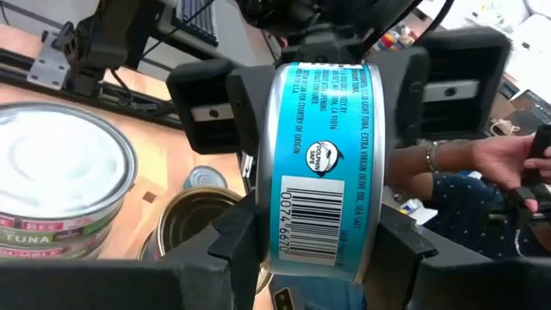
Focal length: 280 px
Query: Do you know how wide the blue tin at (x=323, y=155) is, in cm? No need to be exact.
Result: Best guess: 3 cm.
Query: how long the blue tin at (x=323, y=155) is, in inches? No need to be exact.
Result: My estimate is 3 in.
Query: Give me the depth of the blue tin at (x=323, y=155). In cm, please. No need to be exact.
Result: Maybe 8 cm.
